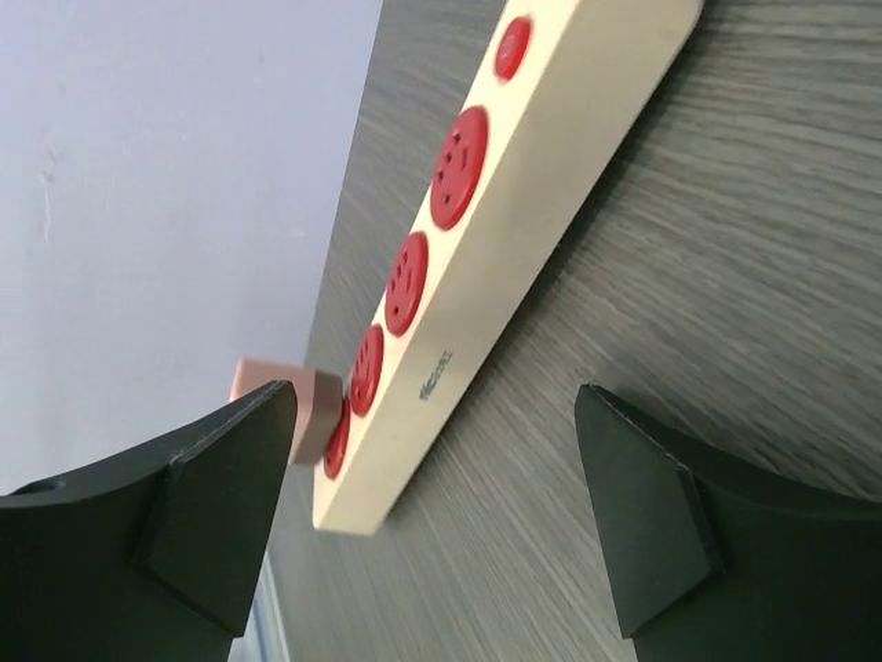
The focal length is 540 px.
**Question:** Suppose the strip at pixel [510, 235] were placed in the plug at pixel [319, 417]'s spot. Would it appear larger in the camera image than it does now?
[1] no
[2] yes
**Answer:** 1

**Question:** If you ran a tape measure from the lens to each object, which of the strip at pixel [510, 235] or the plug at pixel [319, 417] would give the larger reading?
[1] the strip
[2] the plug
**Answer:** 2

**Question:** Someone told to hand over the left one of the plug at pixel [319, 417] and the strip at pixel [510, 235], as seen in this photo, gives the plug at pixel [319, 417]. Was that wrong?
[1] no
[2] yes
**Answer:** 1

